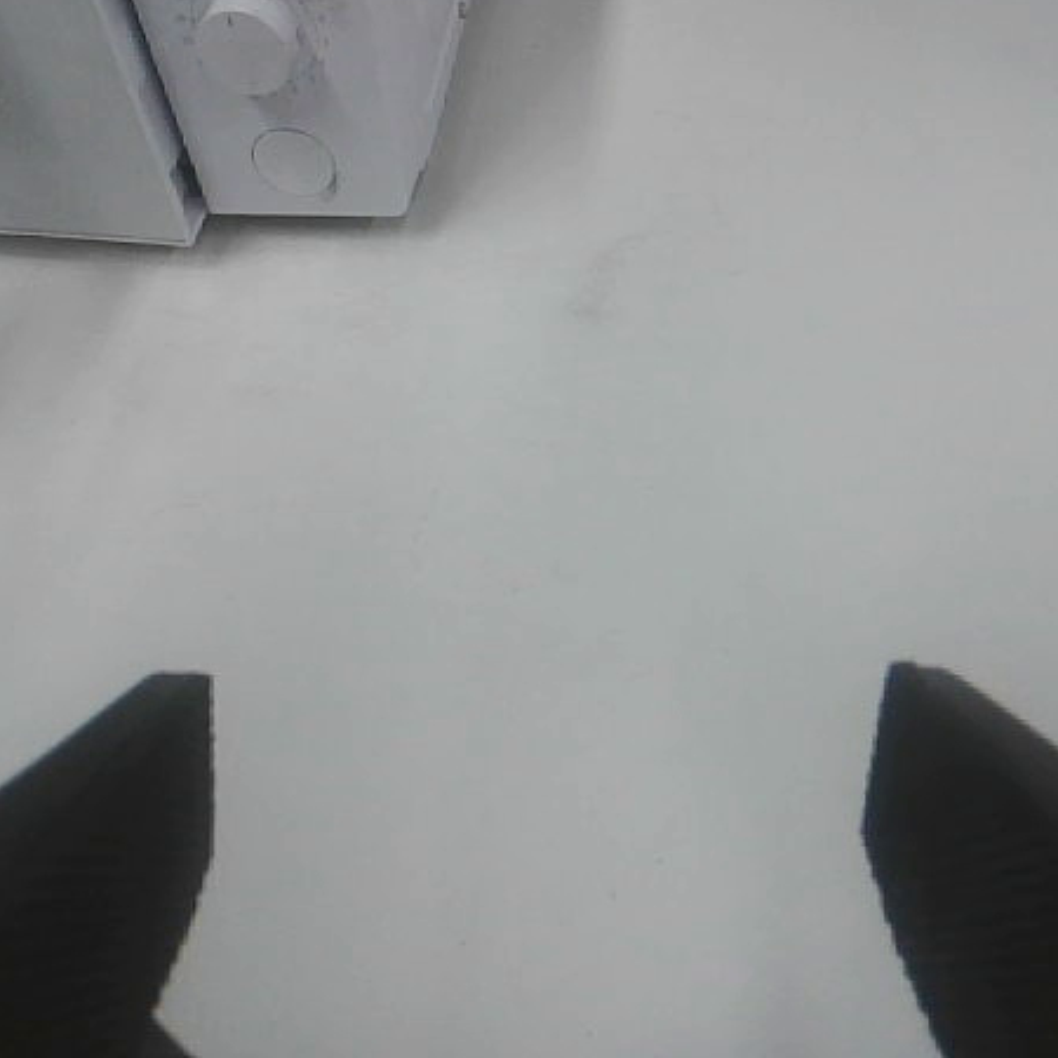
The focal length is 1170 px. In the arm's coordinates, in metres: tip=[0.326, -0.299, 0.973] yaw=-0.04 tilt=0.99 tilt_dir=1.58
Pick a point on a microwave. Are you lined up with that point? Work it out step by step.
Microwave: at (320, 45)
Going straight down, the gripper lands: below the picture
Offset right in the picture ≈ -0.090 m
Offset up in the picture ≈ 0.354 m
Picture right, in the arm's axes = (cos(yaw), sin(yaw)) = (cos(-0.04), sin(-0.04)) = (0.999, -0.040)
Picture up, in the arm's axes = (-sin(yaw), cos(yaw)) = (0.040, 0.999)
Move = offset right × picture right + offset up × picture up = -0.090 × (0.999, -0.040) + 0.354 × (0.040, 0.999) = (-0.076, 0.357) m
New position = tip + move = (0.326, -0.299) + (-0.076, 0.357) = (0.250, 0.058) m
Length of the move = √((-0.076)² + 0.357²) = 0.365 m
Lined up (within 0.02 m)? 0.365 ≥ 0.02, so no
